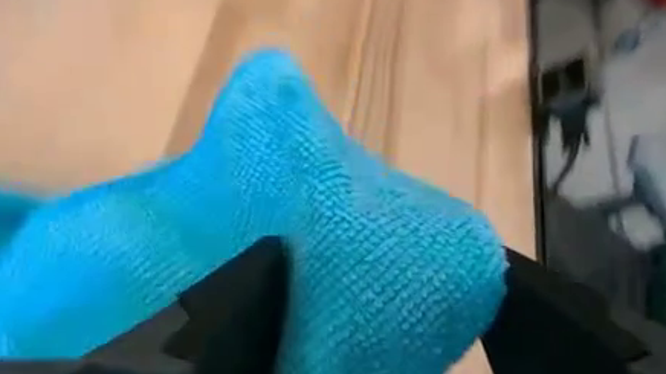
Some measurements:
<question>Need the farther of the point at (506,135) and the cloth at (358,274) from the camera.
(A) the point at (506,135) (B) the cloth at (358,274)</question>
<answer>A</answer>
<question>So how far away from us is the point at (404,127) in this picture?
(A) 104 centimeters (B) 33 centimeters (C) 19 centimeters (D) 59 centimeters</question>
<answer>B</answer>
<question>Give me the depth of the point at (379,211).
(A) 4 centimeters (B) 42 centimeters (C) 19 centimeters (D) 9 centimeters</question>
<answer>D</answer>
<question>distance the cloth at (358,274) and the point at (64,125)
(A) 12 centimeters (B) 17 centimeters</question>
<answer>B</answer>
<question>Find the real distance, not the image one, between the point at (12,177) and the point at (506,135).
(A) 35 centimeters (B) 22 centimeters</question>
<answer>A</answer>
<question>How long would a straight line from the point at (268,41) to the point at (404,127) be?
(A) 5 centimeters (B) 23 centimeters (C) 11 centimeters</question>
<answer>C</answer>
